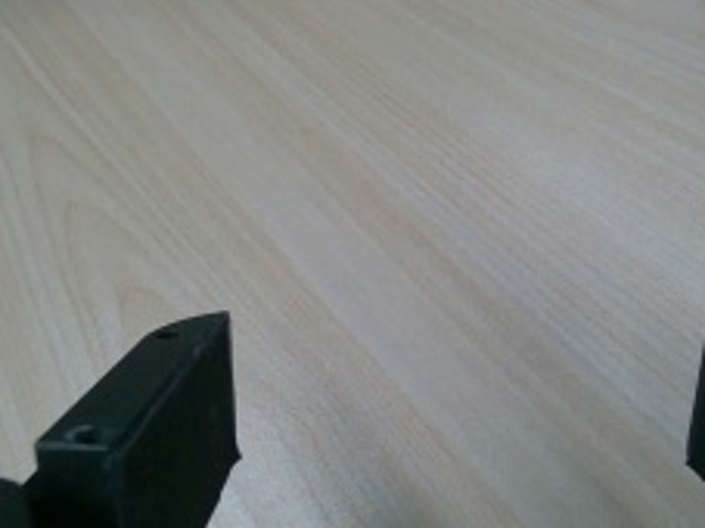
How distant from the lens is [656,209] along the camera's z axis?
0.486 feet

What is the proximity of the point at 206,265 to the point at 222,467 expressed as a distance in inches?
3.43

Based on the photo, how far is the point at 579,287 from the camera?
5.59 inches

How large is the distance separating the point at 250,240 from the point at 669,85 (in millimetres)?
113

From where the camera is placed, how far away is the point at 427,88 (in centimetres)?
19.2

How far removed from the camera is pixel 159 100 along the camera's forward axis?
221mm

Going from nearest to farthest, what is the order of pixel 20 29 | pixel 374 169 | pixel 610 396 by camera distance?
pixel 610 396 < pixel 374 169 < pixel 20 29

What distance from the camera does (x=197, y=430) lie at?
0.08m

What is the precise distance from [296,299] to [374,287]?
19mm

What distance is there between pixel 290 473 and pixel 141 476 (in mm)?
71

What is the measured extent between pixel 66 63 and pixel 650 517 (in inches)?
9.24

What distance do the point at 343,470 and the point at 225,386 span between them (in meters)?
0.05

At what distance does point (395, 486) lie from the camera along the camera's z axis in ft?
0.42

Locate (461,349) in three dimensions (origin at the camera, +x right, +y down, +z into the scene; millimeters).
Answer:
(23, 18, 141)

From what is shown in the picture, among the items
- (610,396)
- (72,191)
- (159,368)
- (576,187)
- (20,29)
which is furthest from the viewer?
(20,29)

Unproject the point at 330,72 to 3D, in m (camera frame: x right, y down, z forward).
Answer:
(-0.006, -0.057, 0.206)

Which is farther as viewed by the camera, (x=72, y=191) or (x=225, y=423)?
(x=72, y=191)

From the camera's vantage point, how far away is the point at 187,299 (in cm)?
17.0

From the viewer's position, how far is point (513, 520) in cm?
11.8

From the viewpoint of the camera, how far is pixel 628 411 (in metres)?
0.12

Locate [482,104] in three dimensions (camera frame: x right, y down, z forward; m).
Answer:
(0.035, -0.043, 0.182)

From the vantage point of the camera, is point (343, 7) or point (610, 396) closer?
point (610, 396)
